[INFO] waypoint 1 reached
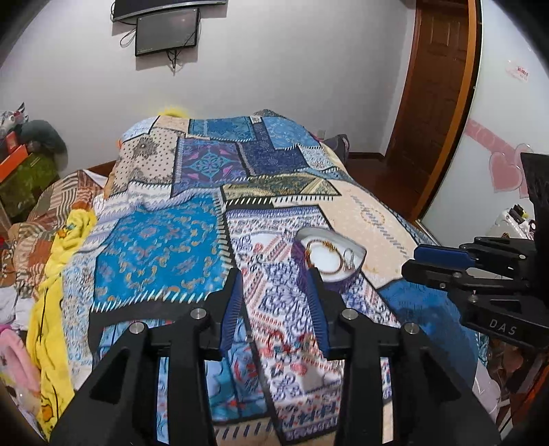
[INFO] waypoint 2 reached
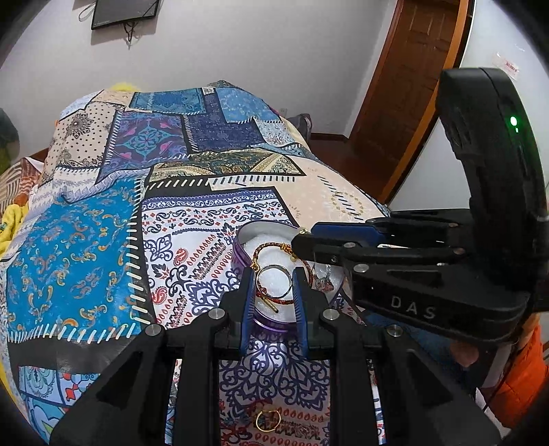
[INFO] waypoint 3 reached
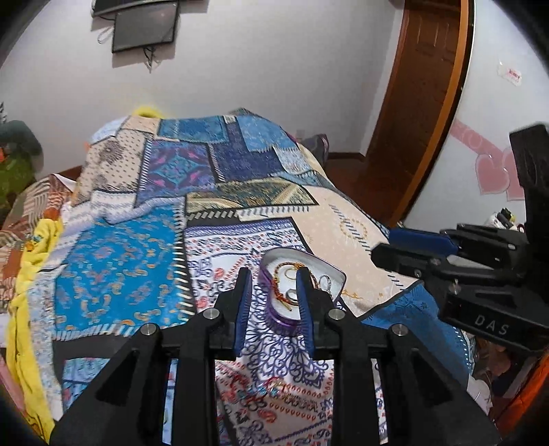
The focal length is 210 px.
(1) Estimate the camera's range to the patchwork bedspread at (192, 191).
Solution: 414mm.
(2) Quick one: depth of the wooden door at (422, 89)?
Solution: 1198mm.
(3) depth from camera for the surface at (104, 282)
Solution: 187mm.
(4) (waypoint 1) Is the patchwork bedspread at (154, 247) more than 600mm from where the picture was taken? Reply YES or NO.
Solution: NO.
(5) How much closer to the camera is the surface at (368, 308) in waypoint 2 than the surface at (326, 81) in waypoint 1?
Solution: 1282mm.
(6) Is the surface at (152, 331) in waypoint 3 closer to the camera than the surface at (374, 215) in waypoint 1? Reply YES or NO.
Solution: YES.
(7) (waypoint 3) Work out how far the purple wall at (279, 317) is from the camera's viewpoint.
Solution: 176mm.
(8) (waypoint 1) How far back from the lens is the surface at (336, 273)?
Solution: 232mm.
